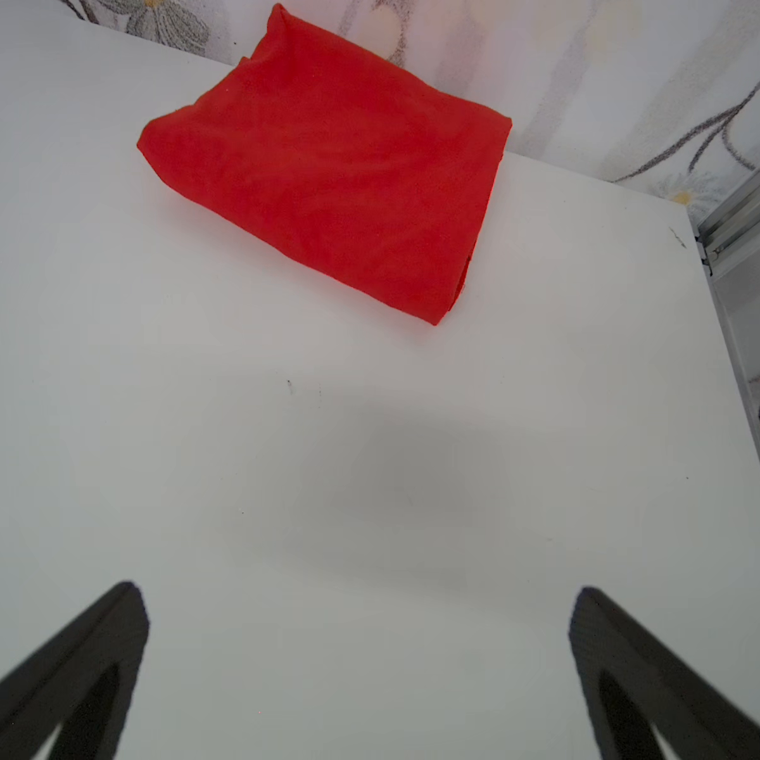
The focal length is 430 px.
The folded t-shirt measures 23.3 cm across.
